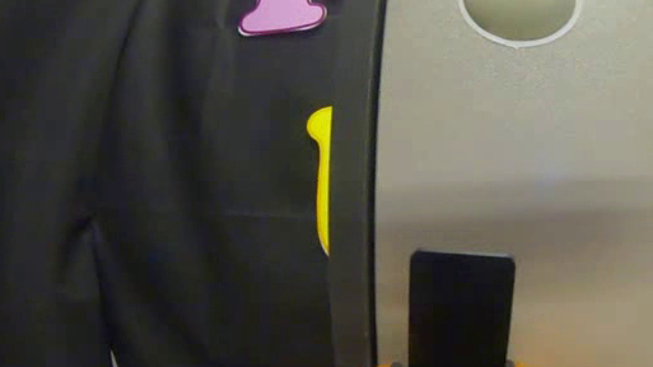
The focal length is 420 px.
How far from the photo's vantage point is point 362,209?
6.22 inches

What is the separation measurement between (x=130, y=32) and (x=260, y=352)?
3.111 feet

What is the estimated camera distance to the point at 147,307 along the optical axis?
0.92 meters

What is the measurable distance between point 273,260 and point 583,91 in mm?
778

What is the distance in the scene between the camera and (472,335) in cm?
11.4

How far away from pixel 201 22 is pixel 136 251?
2.061 ft

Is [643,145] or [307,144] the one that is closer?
[643,145]

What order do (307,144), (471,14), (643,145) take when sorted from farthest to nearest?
(307,144) > (471,14) > (643,145)

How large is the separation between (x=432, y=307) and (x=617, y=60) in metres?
0.12

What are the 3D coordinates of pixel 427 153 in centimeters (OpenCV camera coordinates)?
(3.7, -1.3, 14.9)

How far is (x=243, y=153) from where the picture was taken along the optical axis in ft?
2.83

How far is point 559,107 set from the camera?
0.13m

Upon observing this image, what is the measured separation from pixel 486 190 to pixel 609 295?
0.07 m

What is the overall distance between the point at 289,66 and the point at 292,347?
68.4 centimetres

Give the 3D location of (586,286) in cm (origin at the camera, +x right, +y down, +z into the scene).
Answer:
(9.2, 4.3, 12.2)

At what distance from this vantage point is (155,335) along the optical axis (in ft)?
3.01

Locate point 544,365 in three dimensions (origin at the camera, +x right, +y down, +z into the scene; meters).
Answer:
(0.080, 0.081, 0.127)

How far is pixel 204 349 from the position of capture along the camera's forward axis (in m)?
0.89

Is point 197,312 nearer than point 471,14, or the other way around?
point 471,14

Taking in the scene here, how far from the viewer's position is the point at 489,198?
13.8 centimetres

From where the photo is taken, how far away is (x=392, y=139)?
0.16m

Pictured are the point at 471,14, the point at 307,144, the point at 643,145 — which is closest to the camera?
the point at 643,145

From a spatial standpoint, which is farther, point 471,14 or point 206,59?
point 206,59
